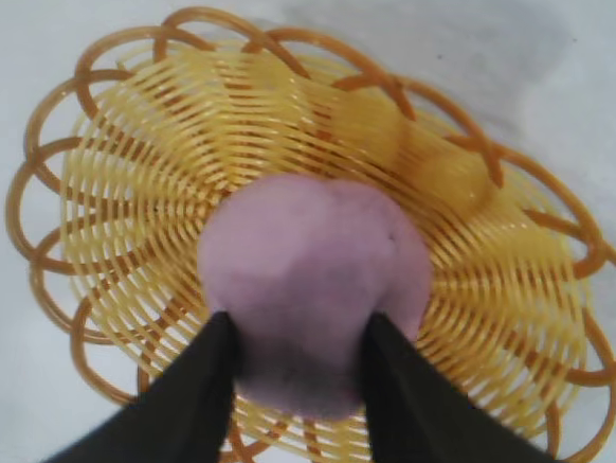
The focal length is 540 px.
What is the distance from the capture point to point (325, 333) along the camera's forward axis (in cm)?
11.3

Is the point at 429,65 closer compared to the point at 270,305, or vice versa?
the point at 270,305

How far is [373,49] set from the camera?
0.165 meters

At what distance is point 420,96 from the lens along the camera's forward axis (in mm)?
164

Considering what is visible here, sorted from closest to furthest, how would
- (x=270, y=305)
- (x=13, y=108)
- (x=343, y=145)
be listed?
1. (x=270, y=305)
2. (x=343, y=145)
3. (x=13, y=108)

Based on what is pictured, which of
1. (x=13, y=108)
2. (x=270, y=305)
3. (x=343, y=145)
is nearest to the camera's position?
(x=270, y=305)

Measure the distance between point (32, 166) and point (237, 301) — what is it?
12.3cm

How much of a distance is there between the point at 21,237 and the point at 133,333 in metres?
0.067

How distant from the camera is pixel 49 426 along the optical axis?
8.86 inches

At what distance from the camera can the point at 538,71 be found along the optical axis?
0.515ft

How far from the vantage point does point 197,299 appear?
6.89 inches

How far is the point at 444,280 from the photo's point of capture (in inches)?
6.28

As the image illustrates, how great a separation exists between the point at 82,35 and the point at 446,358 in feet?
0.528

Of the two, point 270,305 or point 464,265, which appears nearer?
point 270,305

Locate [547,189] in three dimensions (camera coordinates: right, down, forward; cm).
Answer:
(7.1, -1.3, 16.2)

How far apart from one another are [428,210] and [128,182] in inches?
3.67

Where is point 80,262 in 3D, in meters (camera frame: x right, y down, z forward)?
(-0.071, 0.010, 0.171)

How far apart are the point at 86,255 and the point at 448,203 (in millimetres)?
111

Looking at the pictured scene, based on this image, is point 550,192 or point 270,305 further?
point 550,192

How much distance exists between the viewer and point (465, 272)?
15.5 cm

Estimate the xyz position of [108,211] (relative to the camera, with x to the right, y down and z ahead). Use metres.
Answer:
(-0.063, -0.006, 0.172)

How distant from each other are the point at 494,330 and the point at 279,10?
0.380 ft

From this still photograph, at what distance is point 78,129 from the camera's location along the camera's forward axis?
0.183m
